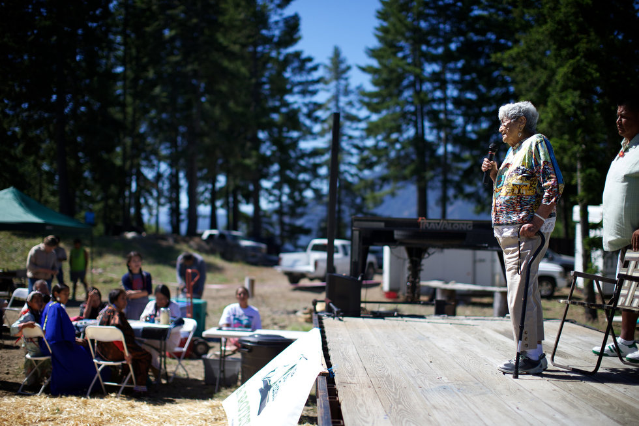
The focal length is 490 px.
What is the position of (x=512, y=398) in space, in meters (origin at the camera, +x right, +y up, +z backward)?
(1.04, -1.00, -2.62)

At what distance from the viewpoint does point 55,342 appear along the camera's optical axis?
5512 millimetres

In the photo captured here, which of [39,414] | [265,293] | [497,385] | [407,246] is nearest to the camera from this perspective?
[497,385]

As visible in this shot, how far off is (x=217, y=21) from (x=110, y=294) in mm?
24079

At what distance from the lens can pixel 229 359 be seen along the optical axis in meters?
6.54

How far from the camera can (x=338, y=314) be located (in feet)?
18.6

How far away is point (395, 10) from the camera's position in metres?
26.9

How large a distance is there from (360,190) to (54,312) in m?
27.6

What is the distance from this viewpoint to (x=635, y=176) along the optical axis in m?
3.41

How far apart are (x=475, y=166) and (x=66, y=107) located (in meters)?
20.7

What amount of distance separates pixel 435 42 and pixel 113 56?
767 inches

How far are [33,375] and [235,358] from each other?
2397 mm

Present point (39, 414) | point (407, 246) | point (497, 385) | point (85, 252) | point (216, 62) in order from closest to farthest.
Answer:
1. point (497, 385)
2. point (39, 414)
3. point (407, 246)
4. point (85, 252)
5. point (216, 62)

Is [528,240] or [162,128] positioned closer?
[528,240]

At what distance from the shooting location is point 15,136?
21.7 m

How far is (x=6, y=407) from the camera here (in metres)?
4.67

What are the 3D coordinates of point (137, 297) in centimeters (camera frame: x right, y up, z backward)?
(-279, -129, -747)

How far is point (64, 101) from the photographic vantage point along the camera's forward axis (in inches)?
867

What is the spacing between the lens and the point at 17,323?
5688mm

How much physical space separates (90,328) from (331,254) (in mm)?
3300

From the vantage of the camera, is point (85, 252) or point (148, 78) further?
point (148, 78)

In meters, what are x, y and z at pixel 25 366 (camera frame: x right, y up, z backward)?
(-3.46, -1.81, -5.71)

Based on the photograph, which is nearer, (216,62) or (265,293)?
(265,293)
